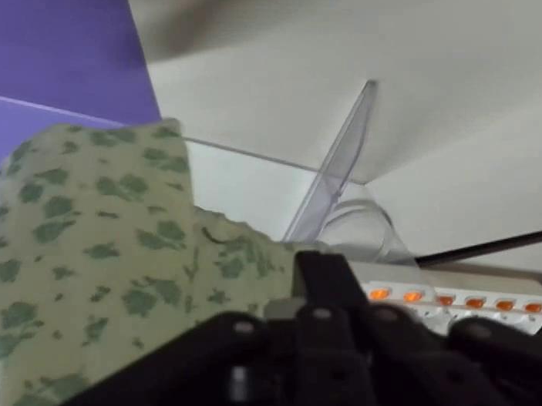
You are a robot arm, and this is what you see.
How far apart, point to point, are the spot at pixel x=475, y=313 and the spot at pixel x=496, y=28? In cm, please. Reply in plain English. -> The spot at pixel x=475, y=313 and the spot at pixel x=496, y=28 are 32.6 centimeters apart.
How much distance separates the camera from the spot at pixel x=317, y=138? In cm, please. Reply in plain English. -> In this image, the depth of the spot at pixel x=317, y=138 is roughly 57.5 centimeters.
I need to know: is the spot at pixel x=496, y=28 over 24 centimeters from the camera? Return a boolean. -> True
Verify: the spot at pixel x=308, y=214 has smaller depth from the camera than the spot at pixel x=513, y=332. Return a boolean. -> False
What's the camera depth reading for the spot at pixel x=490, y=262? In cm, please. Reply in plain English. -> The z-distance from the camera to the spot at pixel x=490, y=262 is 73.1 centimeters.
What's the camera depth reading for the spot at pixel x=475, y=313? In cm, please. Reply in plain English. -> The distance between the lens and the spot at pixel x=475, y=313 is 68.9 centimeters.
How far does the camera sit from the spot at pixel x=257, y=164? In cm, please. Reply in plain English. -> In camera coordinates, the spot at pixel x=257, y=164 has a depth of 57.7 centimeters.
